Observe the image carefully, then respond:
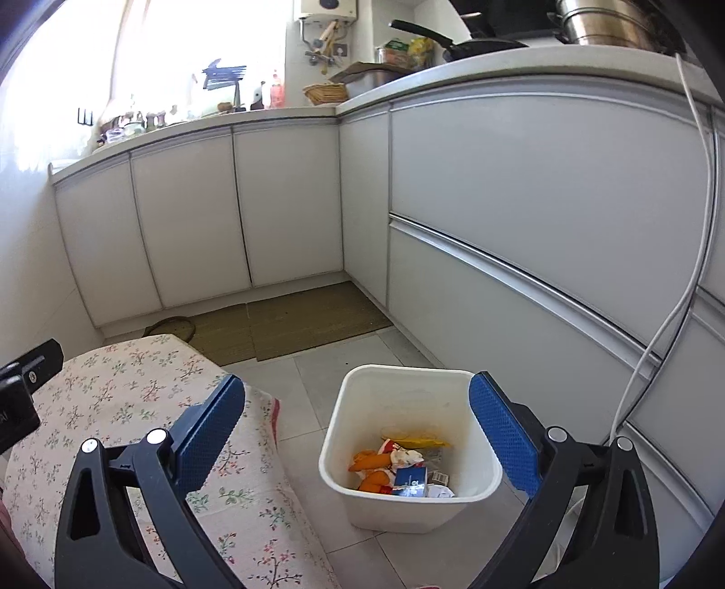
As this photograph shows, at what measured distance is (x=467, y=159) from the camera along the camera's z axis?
44.8 cm

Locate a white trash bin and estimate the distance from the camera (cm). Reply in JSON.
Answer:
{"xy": [471, 491], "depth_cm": 31.6}

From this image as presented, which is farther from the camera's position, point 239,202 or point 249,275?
point 249,275

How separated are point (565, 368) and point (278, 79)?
1732 mm

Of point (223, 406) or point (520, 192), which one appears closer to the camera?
point (223, 406)

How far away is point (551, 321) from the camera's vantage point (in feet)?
1.186

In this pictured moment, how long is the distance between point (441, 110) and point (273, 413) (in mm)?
670

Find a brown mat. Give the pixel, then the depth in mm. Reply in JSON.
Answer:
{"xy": [308, 317], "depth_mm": 1055}

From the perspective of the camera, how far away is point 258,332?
0.965 metres

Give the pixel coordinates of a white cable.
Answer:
(670, 317)

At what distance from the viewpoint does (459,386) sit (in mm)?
424

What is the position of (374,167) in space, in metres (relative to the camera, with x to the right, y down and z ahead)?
(0.053, -0.395, 0.769)

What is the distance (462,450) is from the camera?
1.363 ft

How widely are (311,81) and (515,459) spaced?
174.5cm

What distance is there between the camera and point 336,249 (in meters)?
1.173

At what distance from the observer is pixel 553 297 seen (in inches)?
13.90

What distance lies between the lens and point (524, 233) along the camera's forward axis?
15.01 inches

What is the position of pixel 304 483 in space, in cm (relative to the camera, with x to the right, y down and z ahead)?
(-11.2, 38.8, 49.1)

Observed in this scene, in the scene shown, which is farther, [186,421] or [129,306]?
[129,306]

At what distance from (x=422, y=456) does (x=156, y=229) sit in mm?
1093
